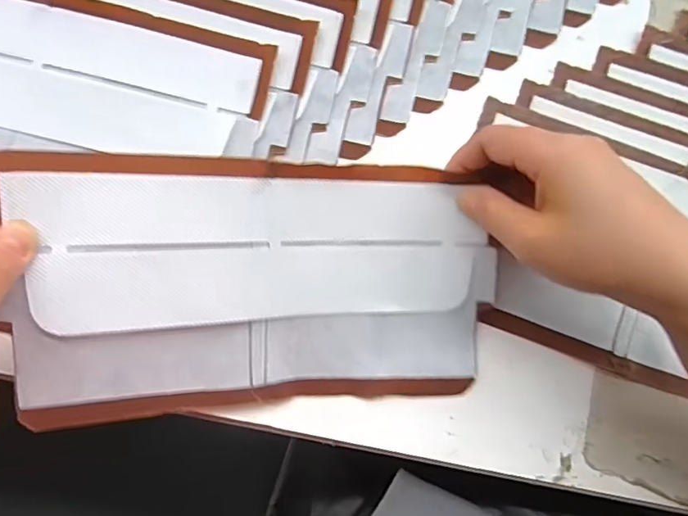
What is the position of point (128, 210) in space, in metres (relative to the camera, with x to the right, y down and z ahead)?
(-0.095, -0.021, 0.222)

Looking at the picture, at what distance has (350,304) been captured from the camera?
272mm

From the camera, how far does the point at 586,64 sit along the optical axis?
0.31m

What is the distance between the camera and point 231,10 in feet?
0.92

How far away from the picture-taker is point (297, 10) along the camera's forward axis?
0.28 metres

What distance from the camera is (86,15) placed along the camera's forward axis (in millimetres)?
272

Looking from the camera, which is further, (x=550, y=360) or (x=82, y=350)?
(x=550, y=360)

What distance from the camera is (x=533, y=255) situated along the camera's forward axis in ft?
0.75

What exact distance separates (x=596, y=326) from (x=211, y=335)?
21.4cm

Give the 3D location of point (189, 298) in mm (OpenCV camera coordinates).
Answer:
(-74, 19, 241)

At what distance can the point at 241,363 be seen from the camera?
10.19 inches

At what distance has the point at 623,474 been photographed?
288mm

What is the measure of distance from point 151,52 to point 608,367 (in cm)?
30.9

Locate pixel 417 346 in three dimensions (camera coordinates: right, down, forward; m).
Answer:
(0.040, 0.049, 0.282)

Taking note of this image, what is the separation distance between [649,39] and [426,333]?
22.1 centimetres

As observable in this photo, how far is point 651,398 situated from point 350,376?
17.1 cm

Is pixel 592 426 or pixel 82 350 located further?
pixel 592 426

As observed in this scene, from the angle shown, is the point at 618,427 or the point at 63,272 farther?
the point at 618,427

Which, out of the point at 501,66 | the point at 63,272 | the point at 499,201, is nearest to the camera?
the point at 63,272

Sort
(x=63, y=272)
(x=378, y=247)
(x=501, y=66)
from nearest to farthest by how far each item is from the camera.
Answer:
1. (x=63, y=272)
2. (x=378, y=247)
3. (x=501, y=66)

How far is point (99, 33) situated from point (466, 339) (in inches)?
10.26

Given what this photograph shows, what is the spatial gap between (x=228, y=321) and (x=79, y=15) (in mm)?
184

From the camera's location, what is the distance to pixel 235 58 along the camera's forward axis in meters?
0.28
